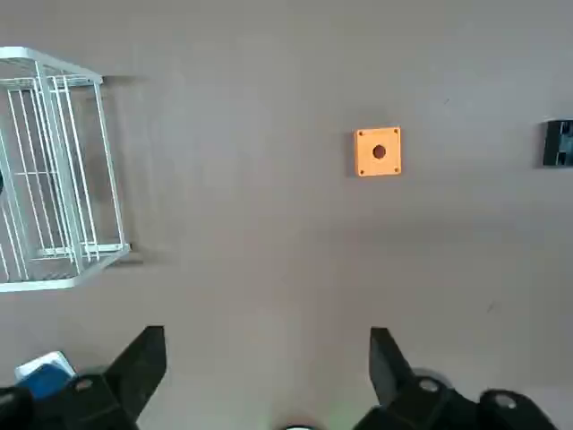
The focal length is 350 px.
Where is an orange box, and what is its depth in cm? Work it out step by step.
Position in the image: (377, 145)
Opposite edges: (377, 129), (378, 175)
Apparent span = √((378 − 377)² + (175 − 129)²) = 46 px
Real span ≈ 7.5 cm
Distance from the camera = focal length × real span / apparent span = 350 × 7.5 / 46 = 57.1 cm
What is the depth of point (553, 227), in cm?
62.4
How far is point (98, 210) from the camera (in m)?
0.638
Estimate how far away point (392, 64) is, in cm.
57.7
